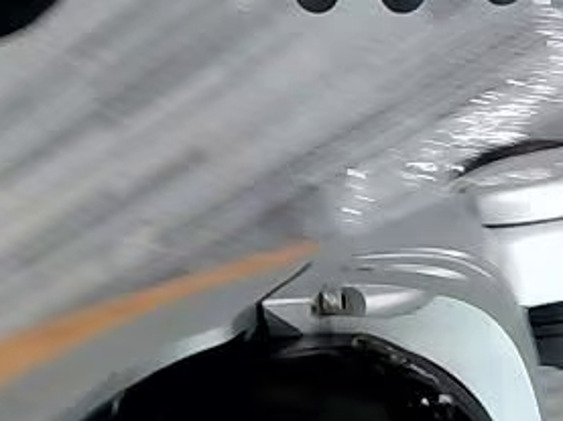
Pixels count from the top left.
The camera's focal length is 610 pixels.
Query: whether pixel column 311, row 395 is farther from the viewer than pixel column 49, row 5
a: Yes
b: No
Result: a: Yes
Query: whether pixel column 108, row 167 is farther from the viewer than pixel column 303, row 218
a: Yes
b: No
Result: a: Yes
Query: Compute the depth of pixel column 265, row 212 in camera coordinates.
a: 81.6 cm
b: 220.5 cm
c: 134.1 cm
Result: a: 81.6 cm
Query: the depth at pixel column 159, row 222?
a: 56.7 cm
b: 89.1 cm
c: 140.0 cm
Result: b: 89.1 cm
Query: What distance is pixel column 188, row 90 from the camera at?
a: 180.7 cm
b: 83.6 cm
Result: b: 83.6 cm
